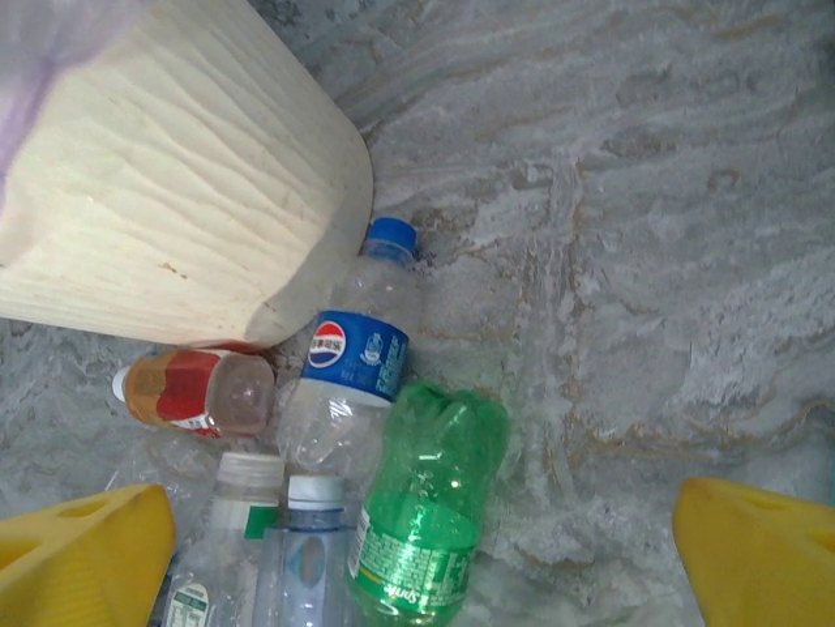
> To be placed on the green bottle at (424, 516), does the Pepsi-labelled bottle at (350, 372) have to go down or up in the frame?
Down.
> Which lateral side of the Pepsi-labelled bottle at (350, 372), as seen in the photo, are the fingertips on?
Right.
